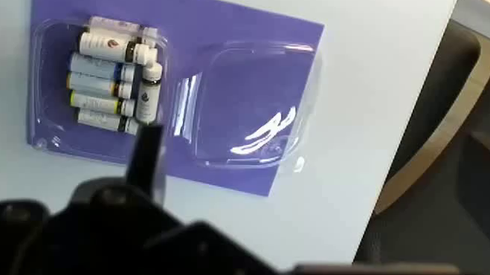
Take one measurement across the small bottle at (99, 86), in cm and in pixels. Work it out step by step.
True size ~ 7.6 cm
Opposite edges: (67, 80), (131, 92)
Apparent size = sqrt((131 - 67)**2 + (92 - 80)**2) = 65 px
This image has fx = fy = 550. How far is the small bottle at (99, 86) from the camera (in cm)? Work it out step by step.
Depth = focal length * true size / apparent size = 550 * 7.6 / 65 = 64.3 cm
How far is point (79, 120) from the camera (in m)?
0.66
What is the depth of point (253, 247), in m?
0.79
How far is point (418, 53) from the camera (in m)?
0.61
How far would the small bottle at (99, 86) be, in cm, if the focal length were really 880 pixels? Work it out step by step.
Depth = focal length * true size / apparent size = 880 * 7.6 / 65 = 102.9 cm
